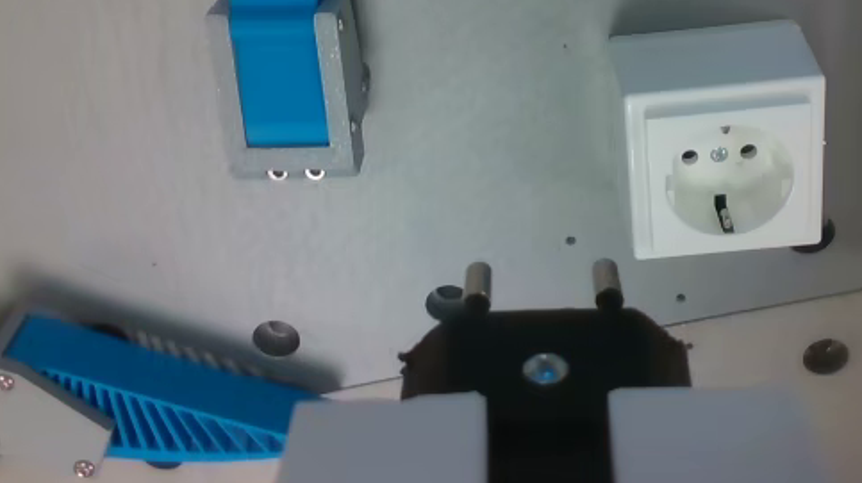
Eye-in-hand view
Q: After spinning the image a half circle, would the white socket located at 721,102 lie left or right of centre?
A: left
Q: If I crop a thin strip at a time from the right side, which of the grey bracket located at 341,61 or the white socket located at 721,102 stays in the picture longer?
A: the grey bracket
